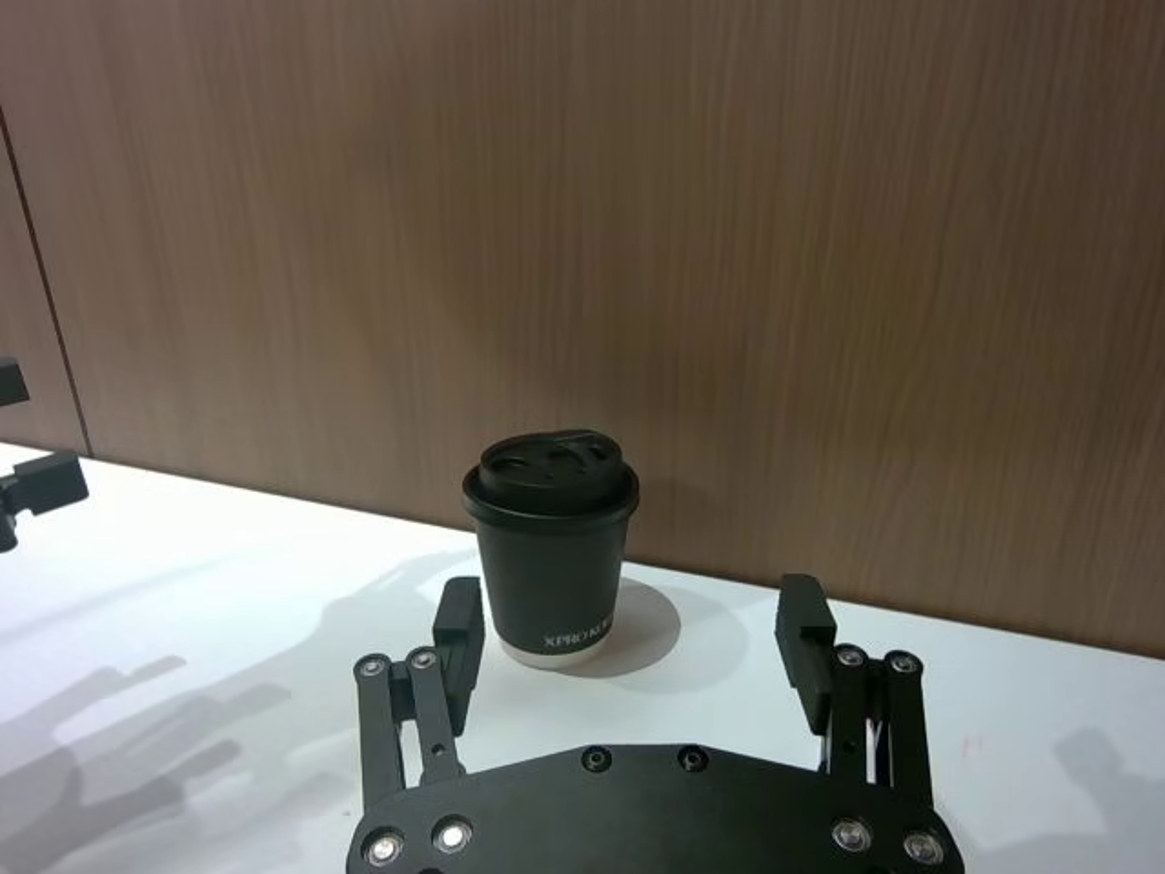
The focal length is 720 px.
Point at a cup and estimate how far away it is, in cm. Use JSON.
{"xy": [552, 499], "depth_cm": 33.2}
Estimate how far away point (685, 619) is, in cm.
41.8
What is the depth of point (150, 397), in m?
0.576
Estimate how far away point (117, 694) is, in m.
0.355
